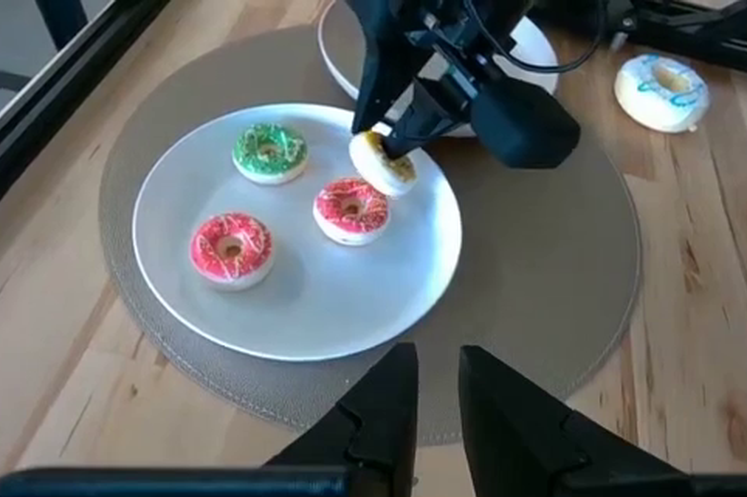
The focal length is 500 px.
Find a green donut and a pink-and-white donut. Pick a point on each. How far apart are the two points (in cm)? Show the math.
Green donut: pixel (268, 152), depth ≈ 34.3 cm
Pink-and-white donut: pixel (231, 240), depth ≈ 30.6 cm
Gap in the image plane ≈ 6.5 cm
Depth gap = 34.3 − 30.6 = 3.7 cm
Distance = √(gap in the image plane² + depth gap²) = √(6.5² + 3.7²) = 7.5 cm
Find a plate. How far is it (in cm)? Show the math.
Pixel: (341, 296)
Edges: (134, 232), (461, 232)
Apparent size = 461 − 134 = 327 px
Real size ≈ 19.9 cm
Distance from the camera = focal length × real size / apparent size = 500 × 19.9 / 327 = 30.4 cm
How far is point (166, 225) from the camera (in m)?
0.309
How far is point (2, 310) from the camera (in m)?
0.282
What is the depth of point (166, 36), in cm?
43.1
